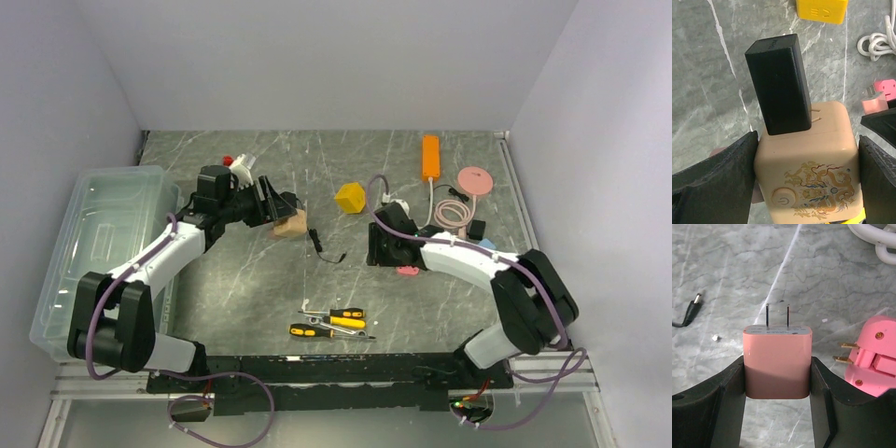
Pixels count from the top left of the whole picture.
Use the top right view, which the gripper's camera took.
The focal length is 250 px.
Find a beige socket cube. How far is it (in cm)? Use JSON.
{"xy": [807, 186], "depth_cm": 13.2}
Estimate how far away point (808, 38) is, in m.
0.336
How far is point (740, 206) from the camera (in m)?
0.112
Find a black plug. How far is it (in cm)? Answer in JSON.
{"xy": [778, 82], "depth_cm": 12.7}
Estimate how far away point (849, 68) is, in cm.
39.5
